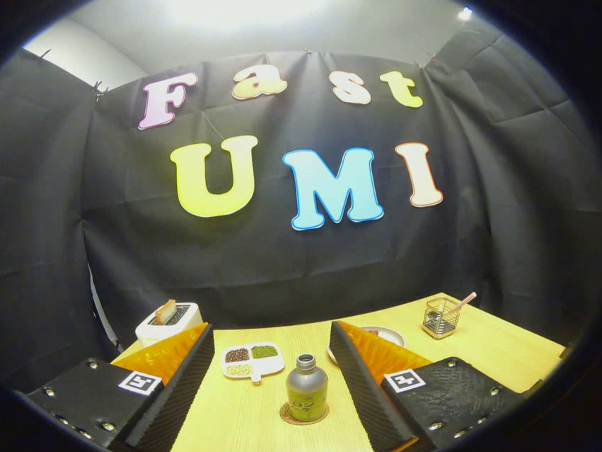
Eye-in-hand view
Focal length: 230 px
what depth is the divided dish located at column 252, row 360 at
About 47.2 cm.

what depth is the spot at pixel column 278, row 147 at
About 78.4 cm.

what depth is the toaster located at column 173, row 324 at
About 42.1 cm.

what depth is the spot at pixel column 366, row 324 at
About 64.1 cm.

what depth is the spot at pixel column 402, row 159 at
About 87.1 cm.

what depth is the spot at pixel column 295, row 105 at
About 80.6 cm.

